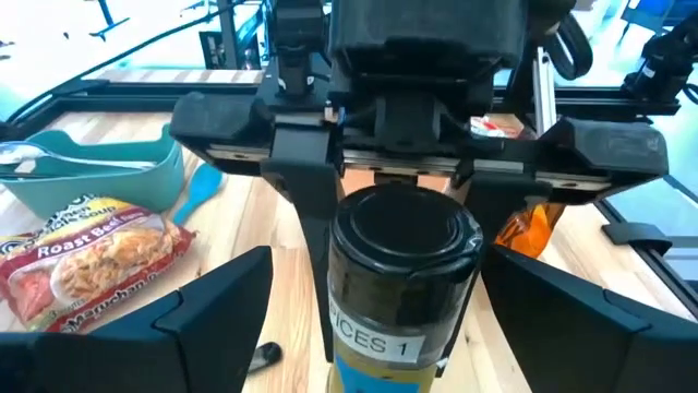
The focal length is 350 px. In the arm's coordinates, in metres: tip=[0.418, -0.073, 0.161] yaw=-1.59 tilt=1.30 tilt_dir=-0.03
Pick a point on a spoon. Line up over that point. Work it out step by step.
Spoon: at (17, 152)
Going straight down, the gripper lands at: (383, 261)
Offset right in the image ≈ -0.347 m
Offset up in the image ≈ 0.236 m
Image right, in the arm's axes = (cos(yaw), sin(yaw)) = (cos(-1.59), sin(-1.59)) = (-0.019, -1.000)
Image up, in the arm's axes = (-sin(yaw), cos(yaw)) = (1.000, -0.019)
Move = offset right × image right + offset up × image up = -0.347 × (-0.019, -1.000) + 0.236 × (1.000, -0.019) = (0.243, 0.343) m
Target = tip + move = (0.418, -0.073) + (0.243, 0.343) = (0.661, 0.270) m
Distance to move = √(0.243² + 0.343²) = 0.420 m
Already lined up (within 0.02 m)? 0.420 ≥ 0.02, so no
